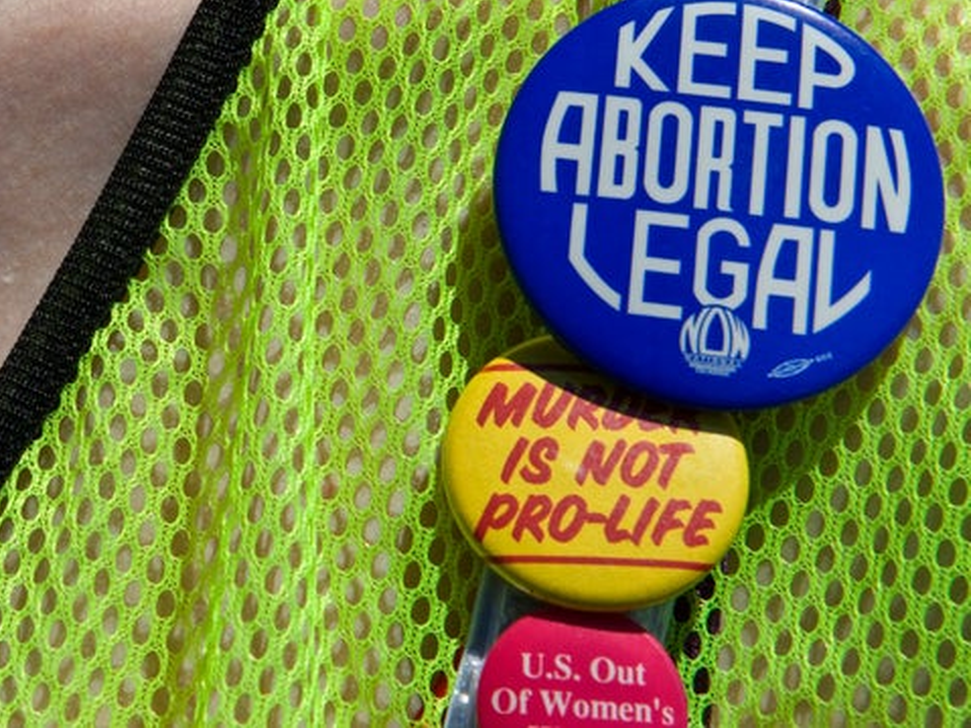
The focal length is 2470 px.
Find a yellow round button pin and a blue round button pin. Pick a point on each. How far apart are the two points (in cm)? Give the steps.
Yellow round button pin: at (590, 481), depth ≈ 30.3 cm
Blue round button pin: at (718, 197), depth ≈ 30.4 cm
Gap in the image plane ≈ 3.8 cm
Depth gap = 30.4 - 30.3 = 0.1 cm
Straight-line distance = √(gap in the image plane² + depth gap²) = √(3.8² + 0.1²) = 3.8 cm
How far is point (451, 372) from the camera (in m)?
0.322
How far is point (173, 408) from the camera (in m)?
0.329
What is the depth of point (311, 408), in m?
0.322
